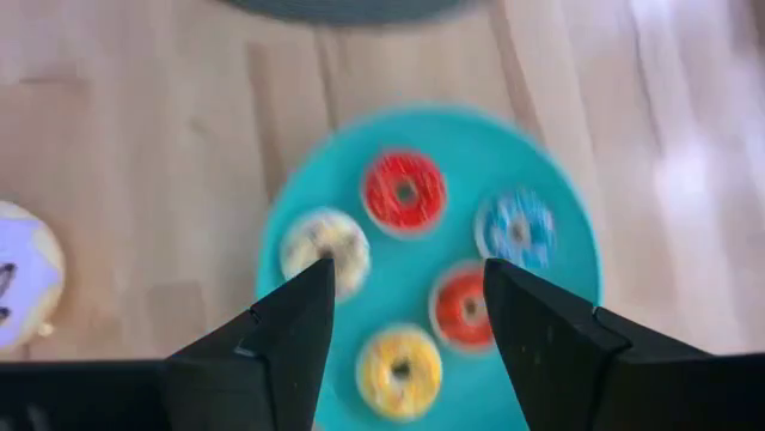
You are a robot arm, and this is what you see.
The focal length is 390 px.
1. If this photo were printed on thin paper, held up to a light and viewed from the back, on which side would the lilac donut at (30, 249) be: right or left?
right
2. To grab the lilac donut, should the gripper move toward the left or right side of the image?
left
